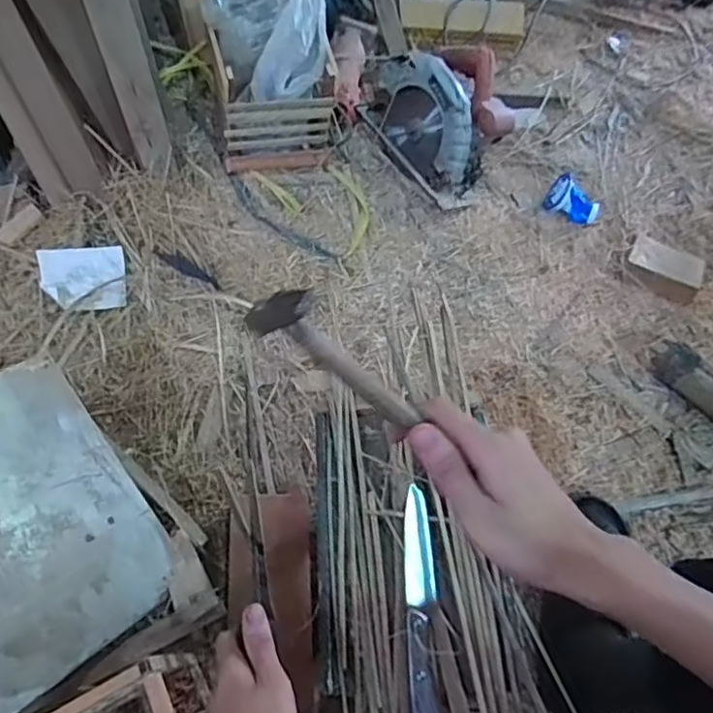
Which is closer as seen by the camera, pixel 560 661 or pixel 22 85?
pixel 560 661

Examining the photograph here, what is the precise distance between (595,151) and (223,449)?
92.4cm

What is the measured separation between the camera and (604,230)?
1.118 m

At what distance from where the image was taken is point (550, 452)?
0.908 metres

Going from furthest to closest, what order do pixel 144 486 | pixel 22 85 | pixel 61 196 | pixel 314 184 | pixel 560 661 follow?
pixel 314 184
pixel 61 196
pixel 22 85
pixel 144 486
pixel 560 661

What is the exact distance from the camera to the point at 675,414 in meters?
0.954

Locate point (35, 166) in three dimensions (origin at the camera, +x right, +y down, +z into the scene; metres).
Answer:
(-0.535, -0.317, 0.997)

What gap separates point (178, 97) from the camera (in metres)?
1.172

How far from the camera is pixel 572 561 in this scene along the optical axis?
14.11 inches

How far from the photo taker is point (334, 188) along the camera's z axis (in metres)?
1.113

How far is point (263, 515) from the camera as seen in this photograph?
2.733 ft

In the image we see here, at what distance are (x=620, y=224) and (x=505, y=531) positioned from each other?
0.904 m

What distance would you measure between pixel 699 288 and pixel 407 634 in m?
0.818

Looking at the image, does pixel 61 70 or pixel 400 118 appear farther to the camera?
pixel 400 118

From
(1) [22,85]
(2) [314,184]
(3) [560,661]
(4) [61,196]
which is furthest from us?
(2) [314,184]

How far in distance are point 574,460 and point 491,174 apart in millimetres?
556

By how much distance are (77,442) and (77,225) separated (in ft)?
1.556

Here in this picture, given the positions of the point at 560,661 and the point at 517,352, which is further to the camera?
the point at 517,352

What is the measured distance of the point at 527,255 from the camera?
1084 mm

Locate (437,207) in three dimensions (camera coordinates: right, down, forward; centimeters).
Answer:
(14.4, -26.9, 112.4)

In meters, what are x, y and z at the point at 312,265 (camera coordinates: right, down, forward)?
(-0.076, -0.153, 1.039)

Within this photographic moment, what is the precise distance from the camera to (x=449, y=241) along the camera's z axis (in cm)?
109.9

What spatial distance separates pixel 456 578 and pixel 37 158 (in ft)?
2.975
